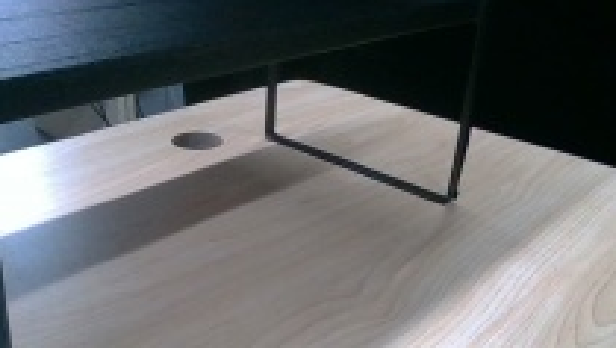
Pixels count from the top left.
[INFO] farther from camera (pixel (157, 66) vs pixel (284, 314)): pixel (284, 314)
[INFO] distance between pixel (101, 261) and pixel (596, 204): 50.4 centimeters
[INFO] further back: pixel (593, 134) or pixel (561, 255): pixel (593, 134)
[INFO] depth of pixel (596, 204): 69.4 centimeters
[INFO] pixel (184, 42) or pixel (101, 261) nearer camera: pixel (184, 42)
